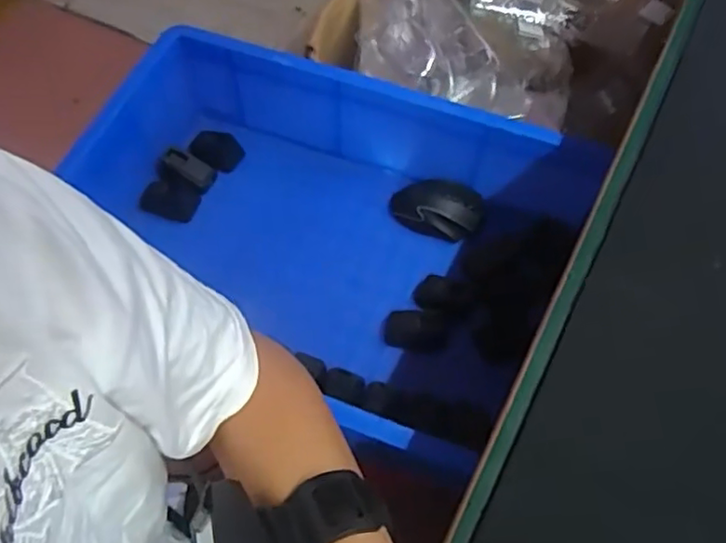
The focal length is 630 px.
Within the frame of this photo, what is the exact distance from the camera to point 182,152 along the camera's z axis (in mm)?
828

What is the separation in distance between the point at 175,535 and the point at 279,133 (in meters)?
0.550

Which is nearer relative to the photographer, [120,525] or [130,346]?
[130,346]

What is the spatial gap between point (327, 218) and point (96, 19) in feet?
4.417

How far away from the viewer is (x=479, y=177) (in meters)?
0.774

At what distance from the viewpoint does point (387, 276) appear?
773 mm

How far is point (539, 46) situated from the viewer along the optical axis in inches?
39.04

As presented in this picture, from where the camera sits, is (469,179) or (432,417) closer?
(432,417)

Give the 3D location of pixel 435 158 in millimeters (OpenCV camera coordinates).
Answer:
(90, -141, 786)

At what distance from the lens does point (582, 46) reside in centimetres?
95.7

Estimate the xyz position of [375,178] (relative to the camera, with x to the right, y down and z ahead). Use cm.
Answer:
(1.7, -12.4, 83.5)

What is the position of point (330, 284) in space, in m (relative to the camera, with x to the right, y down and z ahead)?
(-0.040, 0.016, 0.779)

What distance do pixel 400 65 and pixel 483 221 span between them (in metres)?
0.310

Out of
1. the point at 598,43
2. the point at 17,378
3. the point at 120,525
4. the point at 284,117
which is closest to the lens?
the point at 17,378

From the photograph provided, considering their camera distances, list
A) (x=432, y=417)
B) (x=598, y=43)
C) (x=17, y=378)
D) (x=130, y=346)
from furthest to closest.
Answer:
(x=598, y=43) > (x=432, y=417) > (x=130, y=346) > (x=17, y=378)

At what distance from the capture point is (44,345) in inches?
9.00

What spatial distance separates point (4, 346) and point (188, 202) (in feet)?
2.006

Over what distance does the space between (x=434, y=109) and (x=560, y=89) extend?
0.292 meters

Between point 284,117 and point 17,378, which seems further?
point 284,117

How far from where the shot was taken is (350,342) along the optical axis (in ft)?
2.386

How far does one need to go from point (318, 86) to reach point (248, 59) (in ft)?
0.309

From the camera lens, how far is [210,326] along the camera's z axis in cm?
33.3

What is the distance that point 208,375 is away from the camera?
0.331 metres
